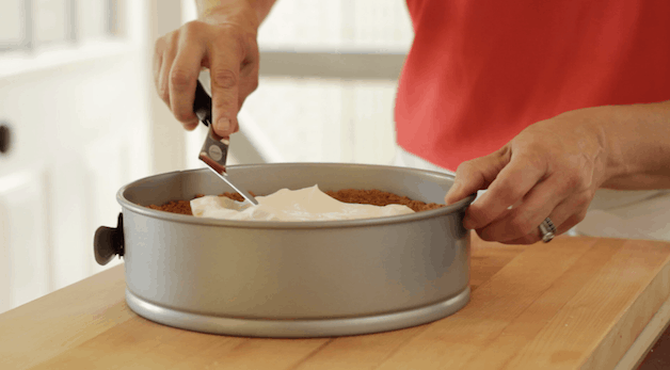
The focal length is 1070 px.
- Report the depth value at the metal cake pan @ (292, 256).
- 675 millimeters
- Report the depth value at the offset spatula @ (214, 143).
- 830 millimeters
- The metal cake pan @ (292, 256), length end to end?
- 243 millimeters
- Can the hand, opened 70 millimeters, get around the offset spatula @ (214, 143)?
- yes
